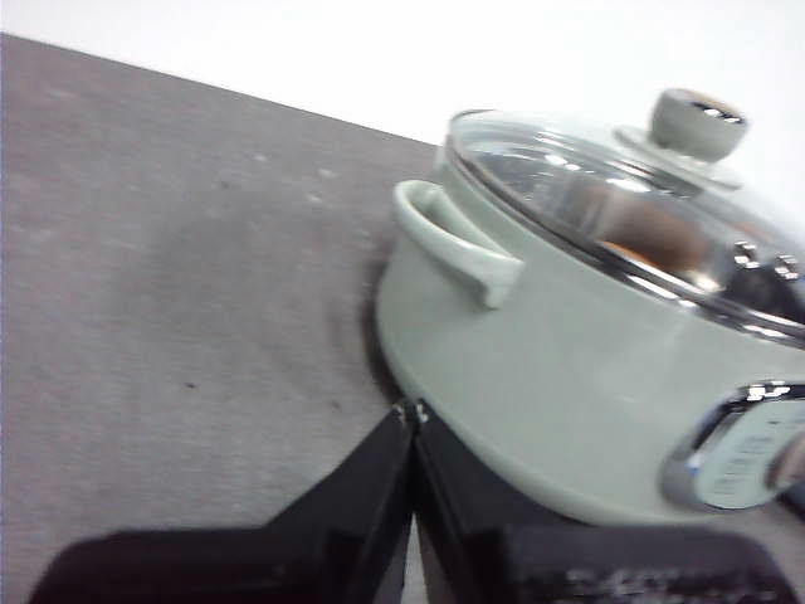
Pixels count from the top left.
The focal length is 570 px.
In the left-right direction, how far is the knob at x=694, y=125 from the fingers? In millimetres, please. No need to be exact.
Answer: right 135mm
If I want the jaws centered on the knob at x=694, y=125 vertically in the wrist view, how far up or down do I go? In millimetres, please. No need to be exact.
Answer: up 55mm
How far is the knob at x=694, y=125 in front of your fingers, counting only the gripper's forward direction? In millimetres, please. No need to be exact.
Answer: 171mm
